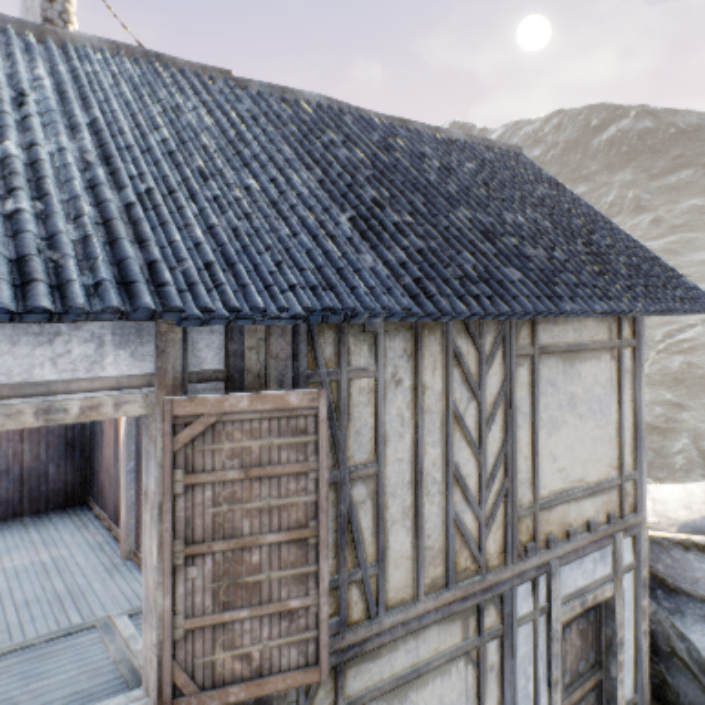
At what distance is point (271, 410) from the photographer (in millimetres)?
4372

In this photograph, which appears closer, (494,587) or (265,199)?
(265,199)

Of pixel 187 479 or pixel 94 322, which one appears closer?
pixel 94 322

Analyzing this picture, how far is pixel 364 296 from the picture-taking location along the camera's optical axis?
4.48 metres

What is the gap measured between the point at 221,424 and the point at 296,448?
1.95 feet

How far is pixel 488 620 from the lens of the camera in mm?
6447

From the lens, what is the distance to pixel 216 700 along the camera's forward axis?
14.4ft

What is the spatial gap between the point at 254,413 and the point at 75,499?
19.5 feet

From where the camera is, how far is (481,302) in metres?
5.34

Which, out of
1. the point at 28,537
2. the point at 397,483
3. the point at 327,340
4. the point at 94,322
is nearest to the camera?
the point at 94,322

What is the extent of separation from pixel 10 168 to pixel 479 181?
20.0 feet

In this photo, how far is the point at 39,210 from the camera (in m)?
3.80

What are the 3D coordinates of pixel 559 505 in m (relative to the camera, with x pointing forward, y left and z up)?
(7.12, -2.45, -1.77)

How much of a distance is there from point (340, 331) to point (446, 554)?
259 centimetres

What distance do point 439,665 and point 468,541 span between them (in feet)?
3.87

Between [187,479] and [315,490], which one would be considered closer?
[187,479]

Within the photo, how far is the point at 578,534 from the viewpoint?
7363 millimetres

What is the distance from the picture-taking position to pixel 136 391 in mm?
4100

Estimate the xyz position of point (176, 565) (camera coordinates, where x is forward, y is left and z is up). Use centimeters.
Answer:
(421, 122, -146)

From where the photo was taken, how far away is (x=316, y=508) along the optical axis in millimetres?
4558

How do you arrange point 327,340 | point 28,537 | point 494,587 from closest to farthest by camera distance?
point 327,340
point 494,587
point 28,537

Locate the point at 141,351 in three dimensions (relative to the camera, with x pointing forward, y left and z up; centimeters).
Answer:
(410, 148, 2)

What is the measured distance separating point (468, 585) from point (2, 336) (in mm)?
4854
